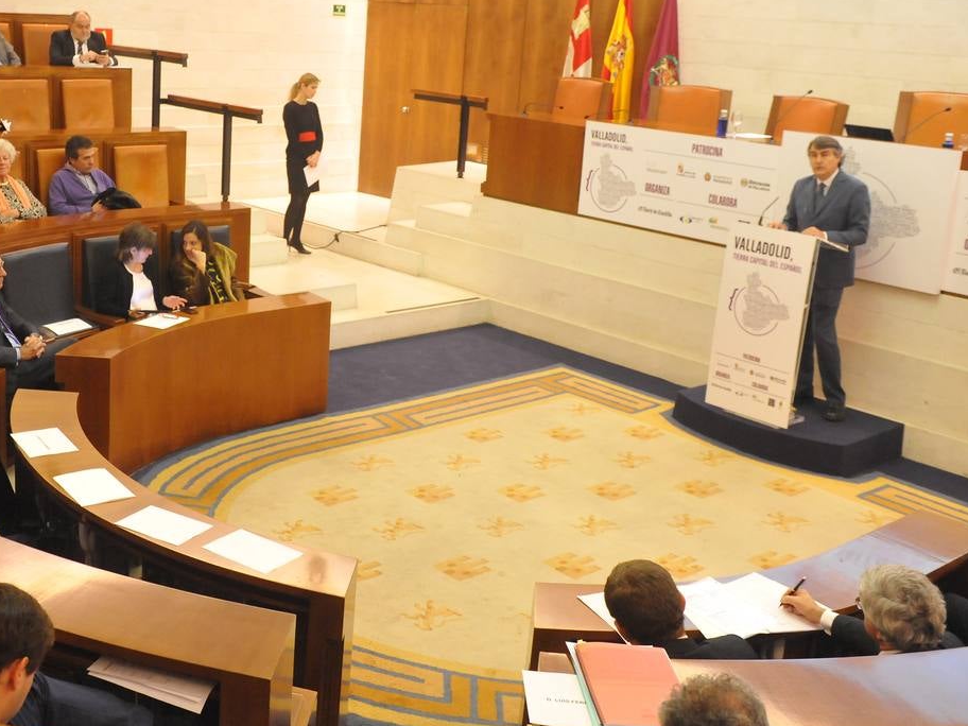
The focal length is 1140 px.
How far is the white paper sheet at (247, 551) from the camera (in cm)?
281.6
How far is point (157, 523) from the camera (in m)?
2.91
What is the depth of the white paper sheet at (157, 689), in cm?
201.0
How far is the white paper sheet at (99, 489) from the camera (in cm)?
313.5
